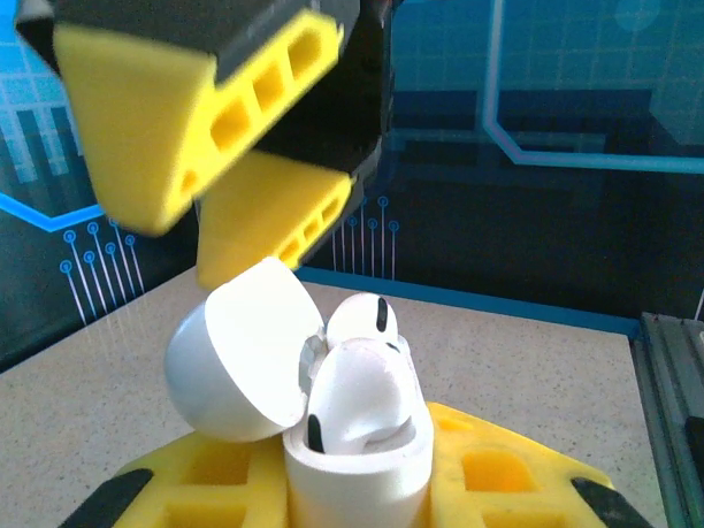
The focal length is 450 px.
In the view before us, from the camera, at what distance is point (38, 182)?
58.4 cm

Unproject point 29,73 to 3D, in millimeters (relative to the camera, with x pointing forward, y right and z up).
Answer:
(557, -405, 240)

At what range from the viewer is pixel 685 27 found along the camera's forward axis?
19.18 inches

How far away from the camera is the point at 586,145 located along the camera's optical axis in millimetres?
569

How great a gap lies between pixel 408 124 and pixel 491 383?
37.8cm

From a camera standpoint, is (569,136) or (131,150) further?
(569,136)

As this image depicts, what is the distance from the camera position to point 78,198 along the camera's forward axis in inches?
25.04

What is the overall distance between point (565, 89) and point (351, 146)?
50.3 centimetres

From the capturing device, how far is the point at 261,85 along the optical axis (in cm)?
9.9

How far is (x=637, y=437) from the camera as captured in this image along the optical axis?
0.414 metres

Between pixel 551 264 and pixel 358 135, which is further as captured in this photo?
pixel 551 264

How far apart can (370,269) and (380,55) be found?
2.116 ft

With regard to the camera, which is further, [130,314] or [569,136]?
[130,314]

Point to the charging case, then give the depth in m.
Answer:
(354,472), 0.053 m

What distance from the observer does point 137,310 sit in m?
0.686

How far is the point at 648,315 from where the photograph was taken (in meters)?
0.604

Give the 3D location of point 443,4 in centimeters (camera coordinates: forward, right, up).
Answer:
(57.4, 11.9, 33.7)

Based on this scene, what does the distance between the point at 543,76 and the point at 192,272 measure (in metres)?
0.638
